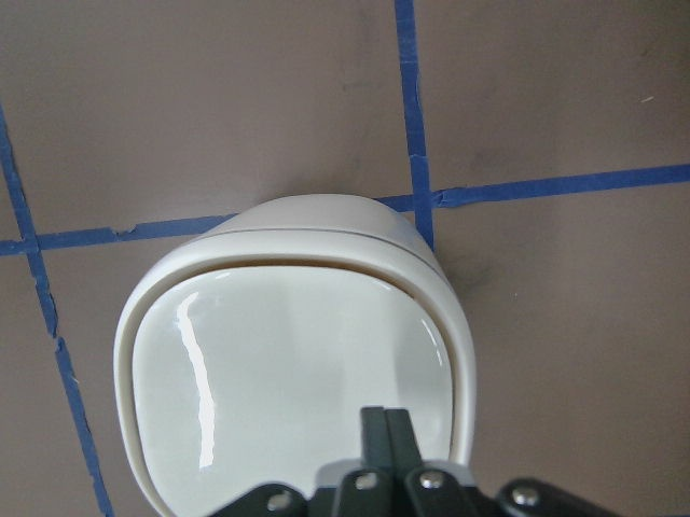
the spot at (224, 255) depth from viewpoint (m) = 0.161
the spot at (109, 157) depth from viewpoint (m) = 0.292
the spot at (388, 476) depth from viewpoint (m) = 0.117
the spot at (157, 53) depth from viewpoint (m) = 0.275
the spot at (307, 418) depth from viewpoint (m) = 0.174
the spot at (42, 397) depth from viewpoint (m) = 0.340
